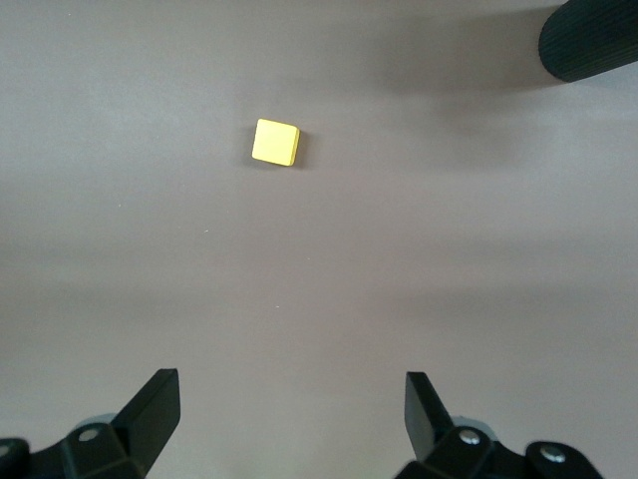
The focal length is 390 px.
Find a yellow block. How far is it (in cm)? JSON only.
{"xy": [275, 139], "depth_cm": 48.6}
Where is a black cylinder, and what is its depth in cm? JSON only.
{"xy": [590, 35], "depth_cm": 39.8}
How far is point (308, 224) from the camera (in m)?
0.556
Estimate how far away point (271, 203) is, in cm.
55.0
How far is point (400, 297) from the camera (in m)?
0.576
